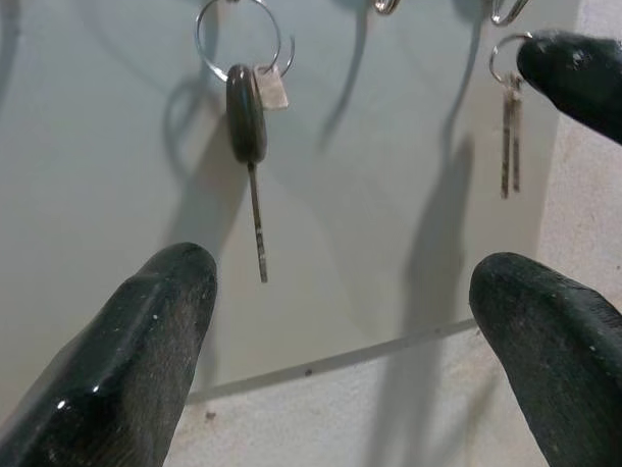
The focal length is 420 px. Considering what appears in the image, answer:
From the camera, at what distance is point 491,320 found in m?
0.092

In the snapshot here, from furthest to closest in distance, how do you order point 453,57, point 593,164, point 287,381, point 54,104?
point 593,164 → point 287,381 → point 453,57 → point 54,104

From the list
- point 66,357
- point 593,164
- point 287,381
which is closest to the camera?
point 66,357

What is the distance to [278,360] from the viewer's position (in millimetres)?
205

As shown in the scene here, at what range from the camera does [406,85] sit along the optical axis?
0.592 ft

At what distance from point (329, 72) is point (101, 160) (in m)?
0.092

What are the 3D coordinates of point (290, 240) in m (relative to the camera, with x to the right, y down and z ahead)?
(-0.009, 0.003, 0.182)

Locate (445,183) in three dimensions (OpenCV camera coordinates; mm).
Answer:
(67, -25, 205)

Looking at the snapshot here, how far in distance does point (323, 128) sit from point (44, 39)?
0.100 metres

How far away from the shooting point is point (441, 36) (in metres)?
0.179

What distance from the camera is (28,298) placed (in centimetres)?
15.0

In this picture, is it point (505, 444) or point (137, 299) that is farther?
point (505, 444)

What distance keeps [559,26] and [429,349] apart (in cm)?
18.4

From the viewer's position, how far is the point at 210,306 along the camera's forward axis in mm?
97

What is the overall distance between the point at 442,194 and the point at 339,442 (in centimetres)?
15.4

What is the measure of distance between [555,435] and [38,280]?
0.162 m

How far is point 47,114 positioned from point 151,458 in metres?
0.117

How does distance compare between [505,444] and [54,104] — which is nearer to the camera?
[54,104]

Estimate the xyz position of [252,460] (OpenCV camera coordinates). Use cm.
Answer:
(-3.1, 12.1, 22.0)

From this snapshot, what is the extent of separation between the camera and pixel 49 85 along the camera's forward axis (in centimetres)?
13.3

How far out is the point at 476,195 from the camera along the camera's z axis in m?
0.216

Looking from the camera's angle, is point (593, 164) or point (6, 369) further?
point (593, 164)

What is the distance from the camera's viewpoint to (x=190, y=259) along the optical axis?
8.9 centimetres
